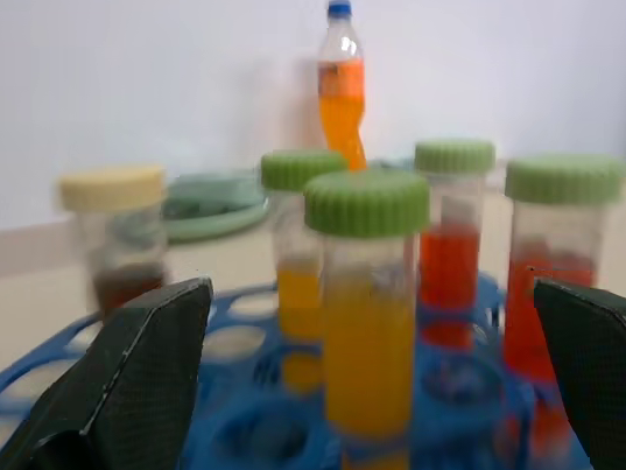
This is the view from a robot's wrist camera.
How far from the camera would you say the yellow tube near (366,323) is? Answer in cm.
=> 11.7 cm
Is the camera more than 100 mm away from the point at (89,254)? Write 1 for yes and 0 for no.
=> 1
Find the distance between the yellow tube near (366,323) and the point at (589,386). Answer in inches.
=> 2.1 in
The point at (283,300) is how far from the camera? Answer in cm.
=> 19.1 cm
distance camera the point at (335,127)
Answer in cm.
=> 61.5 cm
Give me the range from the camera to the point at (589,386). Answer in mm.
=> 76 mm
